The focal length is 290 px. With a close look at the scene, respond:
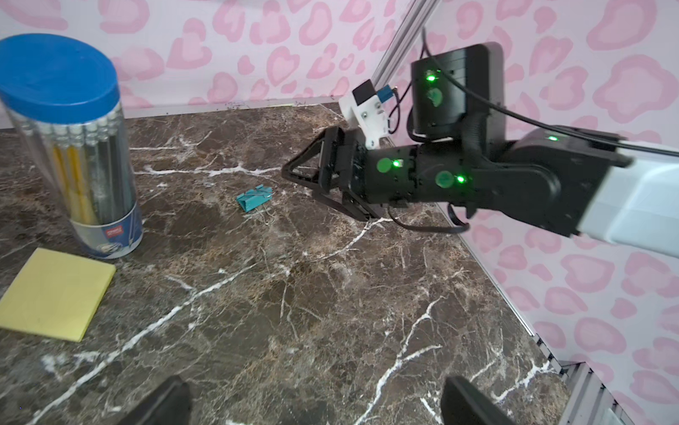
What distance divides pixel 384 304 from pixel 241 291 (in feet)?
0.727

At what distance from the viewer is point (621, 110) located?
502 millimetres

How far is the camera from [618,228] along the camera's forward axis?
20.7cm

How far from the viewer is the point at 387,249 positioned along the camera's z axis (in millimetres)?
512

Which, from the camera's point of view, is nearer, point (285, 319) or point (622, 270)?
point (285, 319)

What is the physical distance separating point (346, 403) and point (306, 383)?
0.186 feet

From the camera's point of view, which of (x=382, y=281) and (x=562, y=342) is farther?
(x=562, y=342)

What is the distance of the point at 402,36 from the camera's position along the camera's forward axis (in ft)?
2.245

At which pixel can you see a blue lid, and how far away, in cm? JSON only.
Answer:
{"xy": [50, 72], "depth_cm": 17.2}

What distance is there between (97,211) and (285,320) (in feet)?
0.772

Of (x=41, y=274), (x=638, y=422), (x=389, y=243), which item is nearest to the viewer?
(x=41, y=274)

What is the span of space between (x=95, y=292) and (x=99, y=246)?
4.6cm

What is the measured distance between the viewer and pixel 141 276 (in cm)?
31.2

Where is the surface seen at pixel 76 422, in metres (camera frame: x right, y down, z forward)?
(-0.237, 0.177, 0.228)

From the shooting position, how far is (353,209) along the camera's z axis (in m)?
0.342

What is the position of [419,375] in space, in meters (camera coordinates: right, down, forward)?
(0.114, 0.222, 0.412)

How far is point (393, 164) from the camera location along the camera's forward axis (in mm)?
297

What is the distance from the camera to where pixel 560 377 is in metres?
0.579
